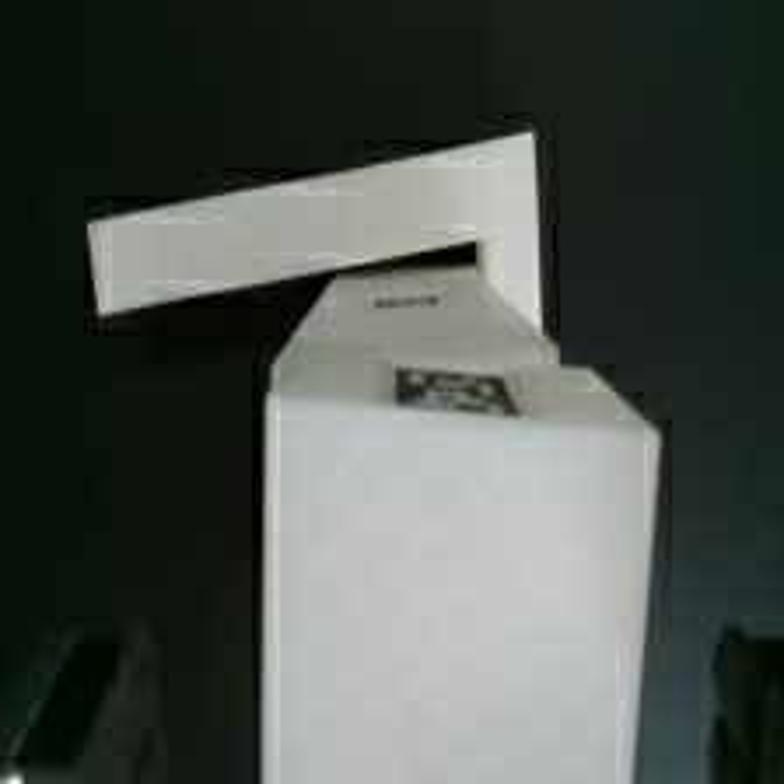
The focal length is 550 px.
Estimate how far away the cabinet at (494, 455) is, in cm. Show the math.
Physical size: about 5.9 cm
Edge pixels: (263, 537), (630, 408)
Size in the image = sqrt((630 - 263)^2 + (537 - 408)^2) = 389 px
Distance = focal length * physical size / size in the image = 550 * 5.9 / 389 = 8.3 cm
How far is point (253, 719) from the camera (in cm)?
26.4
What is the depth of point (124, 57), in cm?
23.3
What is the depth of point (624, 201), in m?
0.240
